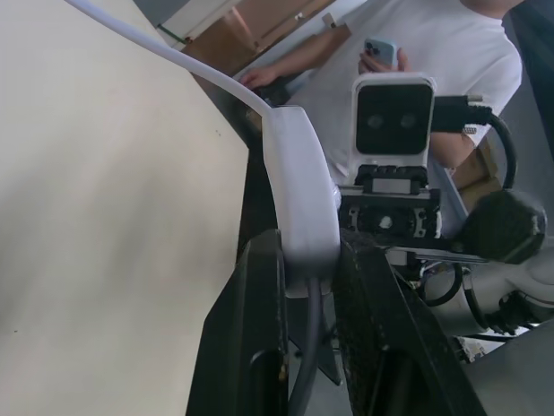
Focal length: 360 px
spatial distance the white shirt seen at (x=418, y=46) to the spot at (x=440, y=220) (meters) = 0.84
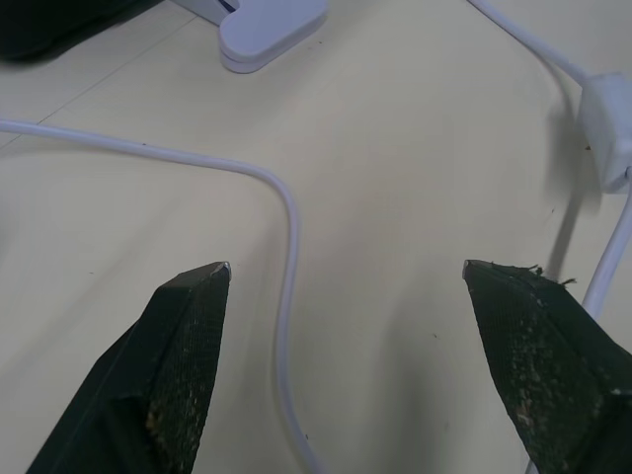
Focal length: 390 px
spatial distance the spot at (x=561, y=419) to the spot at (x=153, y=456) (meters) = 0.07
